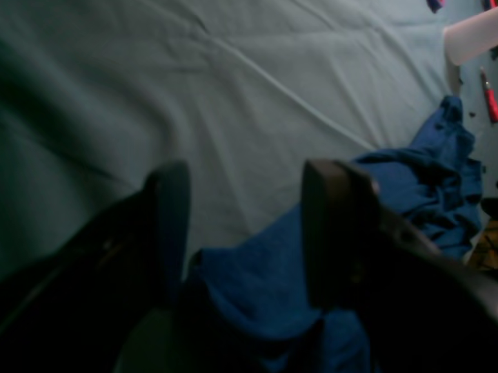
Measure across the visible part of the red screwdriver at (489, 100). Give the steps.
True span ≈ 12.6 cm
Opposite edges: (480, 72), (497, 121)
Apparent span = √((497 - 480)² + (121 - 72)²) = 52 px
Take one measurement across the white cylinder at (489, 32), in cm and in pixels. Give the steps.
True span ≈ 6.9 cm
Opposite edges: (481, 13), (495, 46)
Apparent span = √((495 - 481)² + (46 - 13)²) = 36 px
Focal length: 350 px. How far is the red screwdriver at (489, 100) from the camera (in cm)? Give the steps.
Distance = focal length · true span / apparent span = 350 · 12.6 / 52 = 84.8 cm
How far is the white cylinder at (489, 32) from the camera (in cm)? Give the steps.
Distance = focal length · true span / apparent span = 350 · 6.9 / 36 = 67.1 cm
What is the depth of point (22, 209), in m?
0.190
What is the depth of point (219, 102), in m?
0.297
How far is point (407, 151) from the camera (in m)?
0.455
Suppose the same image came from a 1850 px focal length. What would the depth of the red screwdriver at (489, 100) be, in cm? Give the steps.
Distance = focal length · true span / apparent span = 1850 · 12.6 / 52 = 448.3 cm
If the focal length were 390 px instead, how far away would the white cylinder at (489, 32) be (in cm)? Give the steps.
Distance = focal length · true span / apparent span = 390 · 6.9 / 36 = 74.8 cm
